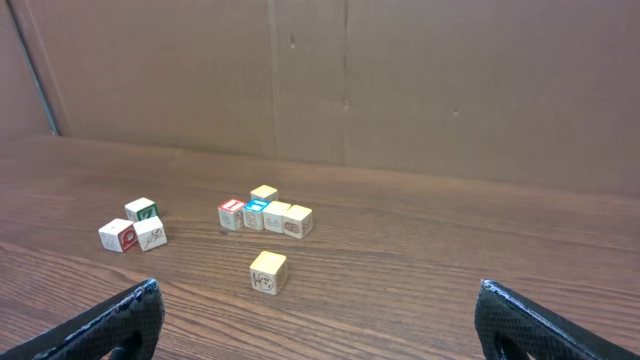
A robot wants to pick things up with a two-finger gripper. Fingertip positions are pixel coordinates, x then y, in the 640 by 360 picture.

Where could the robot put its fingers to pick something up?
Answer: [[104, 256], [171, 227]]

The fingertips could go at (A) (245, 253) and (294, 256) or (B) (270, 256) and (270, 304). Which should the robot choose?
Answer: B

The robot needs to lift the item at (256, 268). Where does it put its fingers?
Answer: [[242, 280], [297, 283]]

